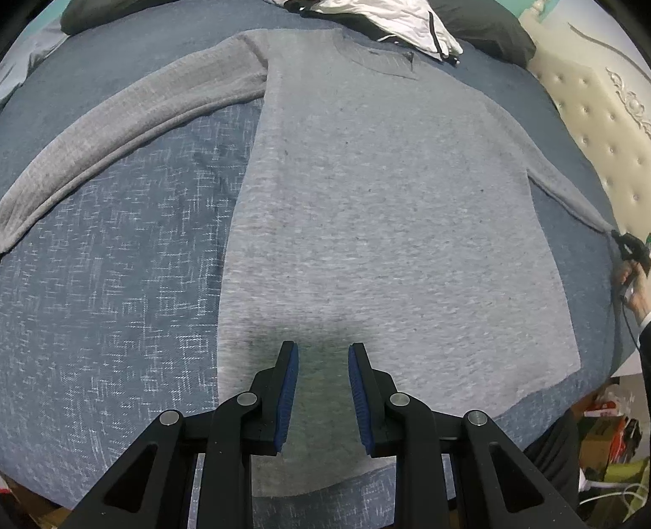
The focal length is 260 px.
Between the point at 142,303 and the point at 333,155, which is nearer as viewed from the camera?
the point at 142,303

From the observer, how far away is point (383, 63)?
0.39 m

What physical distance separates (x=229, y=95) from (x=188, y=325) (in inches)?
10.40

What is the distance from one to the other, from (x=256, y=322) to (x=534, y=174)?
56.0 cm

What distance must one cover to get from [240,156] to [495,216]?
319mm

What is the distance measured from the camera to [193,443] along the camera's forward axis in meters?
0.06

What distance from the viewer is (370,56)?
387 mm

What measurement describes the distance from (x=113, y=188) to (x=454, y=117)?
1.606ft

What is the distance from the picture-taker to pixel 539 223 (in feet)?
1.08

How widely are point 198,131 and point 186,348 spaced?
0.748 feet

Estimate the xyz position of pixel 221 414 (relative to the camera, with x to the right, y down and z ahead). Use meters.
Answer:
(-0.033, 0.046, 0.068)

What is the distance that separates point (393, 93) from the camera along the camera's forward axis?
34.1cm

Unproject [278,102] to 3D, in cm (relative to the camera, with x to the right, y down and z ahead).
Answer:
(-4.9, -17.2, 23.8)

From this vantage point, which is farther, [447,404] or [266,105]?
[266,105]

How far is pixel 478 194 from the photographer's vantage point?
0.30 metres

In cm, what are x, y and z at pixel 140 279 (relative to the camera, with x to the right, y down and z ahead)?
(-16.4, 1.1, 19.2)

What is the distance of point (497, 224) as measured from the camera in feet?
0.95

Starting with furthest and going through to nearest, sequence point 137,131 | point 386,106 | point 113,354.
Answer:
point 386,106 > point 137,131 > point 113,354

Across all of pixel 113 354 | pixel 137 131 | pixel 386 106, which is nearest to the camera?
pixel 113 354

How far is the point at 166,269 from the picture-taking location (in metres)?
0.20

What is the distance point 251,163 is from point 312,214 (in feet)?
0.25

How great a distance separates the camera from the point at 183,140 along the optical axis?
23.8 cm
